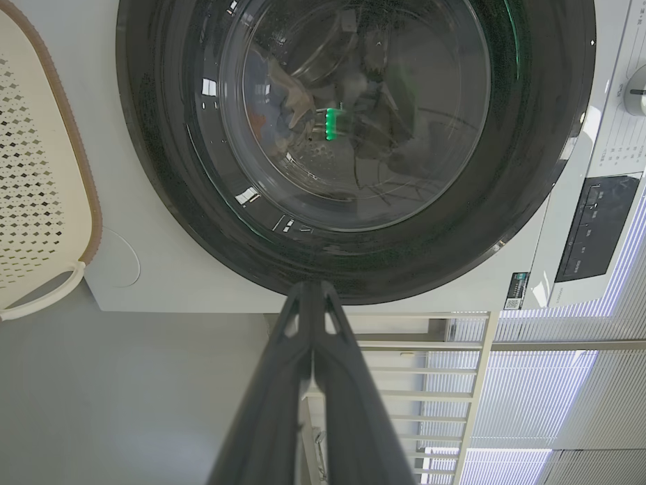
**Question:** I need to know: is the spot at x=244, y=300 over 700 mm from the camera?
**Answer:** nope

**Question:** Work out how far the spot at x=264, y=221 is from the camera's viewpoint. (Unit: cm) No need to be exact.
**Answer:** ~40 cm

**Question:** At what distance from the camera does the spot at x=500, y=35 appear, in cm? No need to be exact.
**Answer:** ~30 cm

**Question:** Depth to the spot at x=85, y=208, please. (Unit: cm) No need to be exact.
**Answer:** ~40 cm

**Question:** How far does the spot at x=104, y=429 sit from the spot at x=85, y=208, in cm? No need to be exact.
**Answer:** ~41 cm

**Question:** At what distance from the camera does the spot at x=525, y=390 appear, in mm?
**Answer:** ~1741 mm

